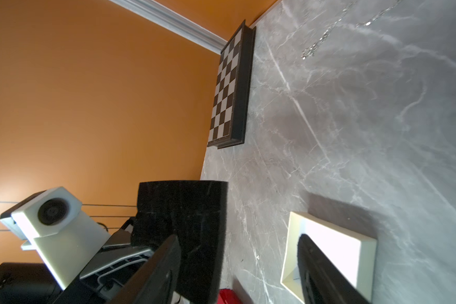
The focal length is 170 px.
Cam-frame end effector up/down to face the open box at pixel 340,246 ... down
lateral gap from the jaws to the open box at pixel 340,246 ... right by 5 in
the open box at pixel 340,246 distance along gripper axis ... 3 in
